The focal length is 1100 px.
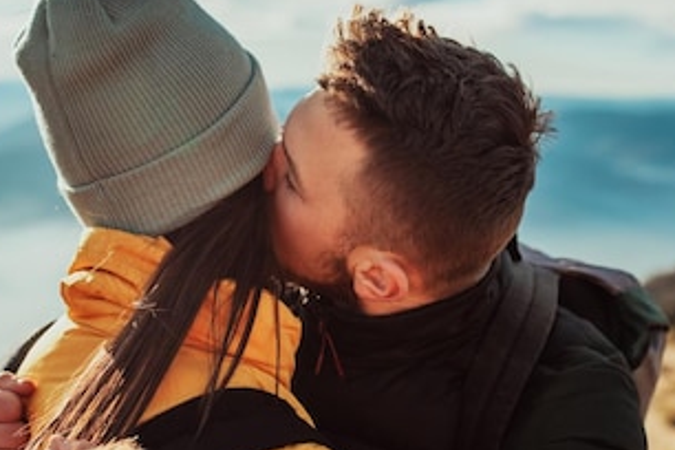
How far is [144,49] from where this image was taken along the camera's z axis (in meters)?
2.13

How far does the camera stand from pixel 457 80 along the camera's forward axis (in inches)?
78.9

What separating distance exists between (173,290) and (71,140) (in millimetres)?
409

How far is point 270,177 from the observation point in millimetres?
2199

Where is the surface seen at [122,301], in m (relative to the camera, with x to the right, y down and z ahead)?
(-0.39, 0.14, 2.00)

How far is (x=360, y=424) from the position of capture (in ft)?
7.29

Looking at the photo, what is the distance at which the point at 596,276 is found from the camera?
8.64ft

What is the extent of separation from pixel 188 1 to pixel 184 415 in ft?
2.95

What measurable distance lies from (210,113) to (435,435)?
772 mm

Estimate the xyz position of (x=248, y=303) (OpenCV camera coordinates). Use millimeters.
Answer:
(-158, 139, 1947)

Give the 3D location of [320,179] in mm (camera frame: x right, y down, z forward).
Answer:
(-31, -84, 2065)

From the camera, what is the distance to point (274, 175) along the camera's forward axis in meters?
2.19

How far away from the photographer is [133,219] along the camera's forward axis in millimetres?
2110

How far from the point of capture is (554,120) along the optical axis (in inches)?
85.9

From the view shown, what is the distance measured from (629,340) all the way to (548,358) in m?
0.48

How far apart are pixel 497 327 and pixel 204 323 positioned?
616 mm

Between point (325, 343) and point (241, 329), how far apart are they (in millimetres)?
399

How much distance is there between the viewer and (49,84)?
2.13 metres
